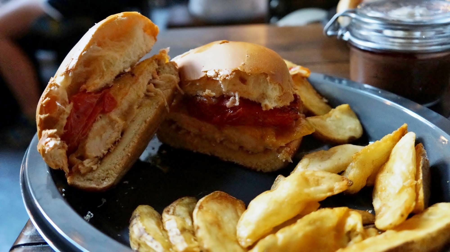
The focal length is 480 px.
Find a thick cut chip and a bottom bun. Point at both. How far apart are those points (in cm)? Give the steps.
Thick cut chip: pixel (286, 202), depth ≈ 23.2 cm
Bottom bun: pixel (226, 153), depth ≈ 32.3 cm
Gap across the image ≈ 3.4 cm
Depth gap = 32.3 - 23.2 = 9.1 cm
Distance = √(gap across the image² + depth gap²) = √(3.4² + 9.1²) = 9.7 cm
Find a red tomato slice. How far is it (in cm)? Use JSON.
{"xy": [242, 111], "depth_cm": 30.5}
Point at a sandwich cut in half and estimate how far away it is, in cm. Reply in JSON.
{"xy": [104, 102], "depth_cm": 28.6}
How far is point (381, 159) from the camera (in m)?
0.266
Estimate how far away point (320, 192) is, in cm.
23.5
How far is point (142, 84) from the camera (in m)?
0.302
